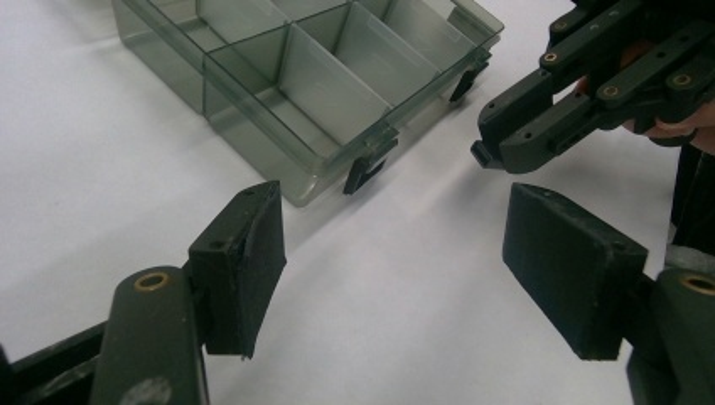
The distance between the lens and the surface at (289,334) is 0.141 meters.
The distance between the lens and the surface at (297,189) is 0.157 meters.
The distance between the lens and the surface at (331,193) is 0.181 meters.
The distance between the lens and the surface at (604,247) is 0.062 meters.
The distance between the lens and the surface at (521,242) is 0.083 meters.
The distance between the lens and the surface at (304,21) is 0.177 meters.
